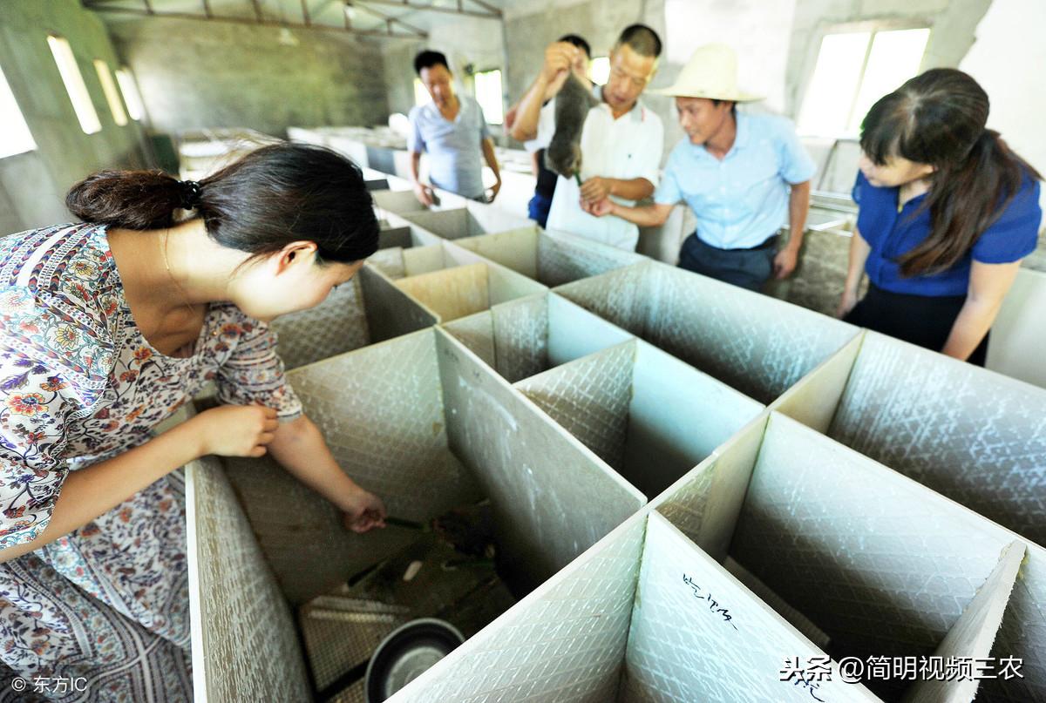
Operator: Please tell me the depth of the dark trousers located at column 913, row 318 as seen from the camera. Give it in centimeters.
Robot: About 153.9 cm from the camera.
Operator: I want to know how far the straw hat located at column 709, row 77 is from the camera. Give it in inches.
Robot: Close to 67.5 in.
